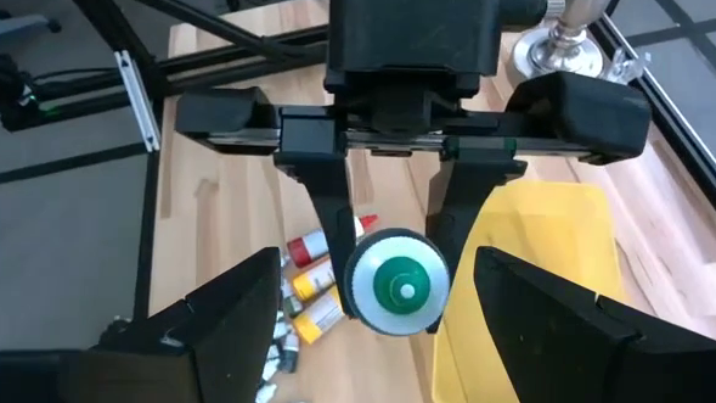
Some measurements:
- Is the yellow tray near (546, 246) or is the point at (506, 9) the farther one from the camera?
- The yellow tray near (546, 246)
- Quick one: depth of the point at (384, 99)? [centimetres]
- 15.1 centimetres
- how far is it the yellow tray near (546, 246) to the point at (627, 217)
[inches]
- 4.4 inches
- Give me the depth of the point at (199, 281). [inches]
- 20.1 inches
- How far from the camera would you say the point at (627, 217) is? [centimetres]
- 49.8 centimetres
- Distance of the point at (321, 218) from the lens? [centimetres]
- 16.4 centimetres
